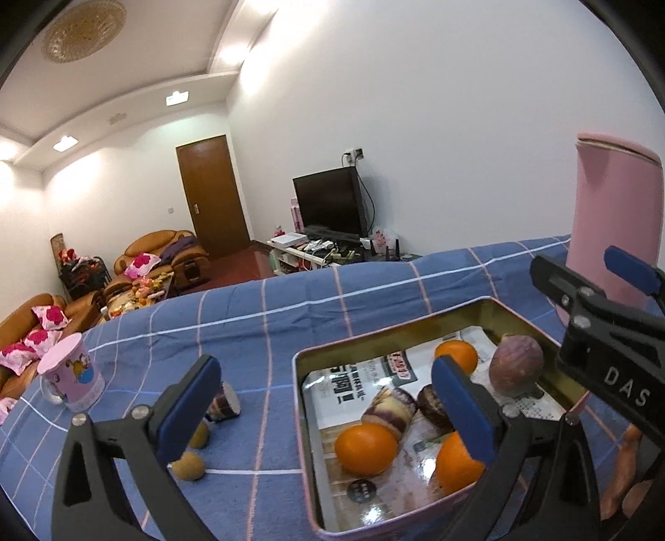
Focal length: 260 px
[request] Looking at this photo, would you say the spot at (516, 384) is nearer to the camera than the tin at (416, 331)? Return a boolean.
[reply] True
[request] Depth of the spot at (188, 162) from the viewer in cm? Digits only.
[reply] 340
[request] How far do you reckon the spot at (268, 97) is from the tin at (416, 331) in cm? Digits only.
[reply] 289
[request] nearer the camera? the spot at (196, 222) or the spot at (404, 174)
[reply] spot at (404, 174)
